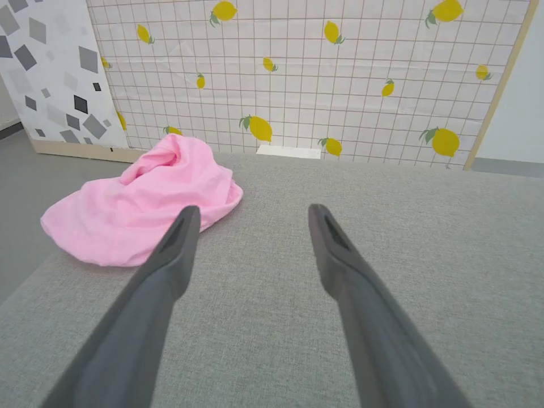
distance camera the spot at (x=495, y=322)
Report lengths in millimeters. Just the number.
240
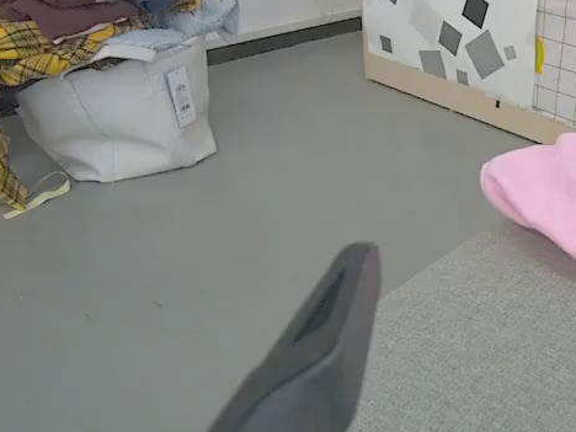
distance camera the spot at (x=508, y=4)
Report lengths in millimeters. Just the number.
1175
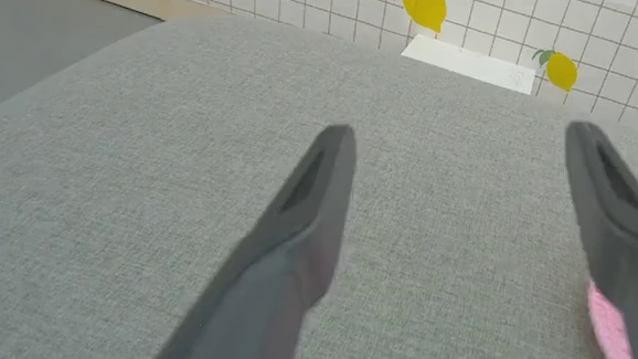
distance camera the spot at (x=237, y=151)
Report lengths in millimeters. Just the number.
310
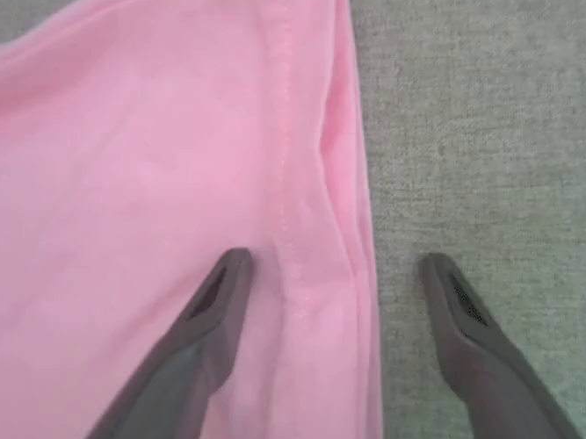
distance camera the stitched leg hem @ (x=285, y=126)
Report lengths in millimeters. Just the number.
104
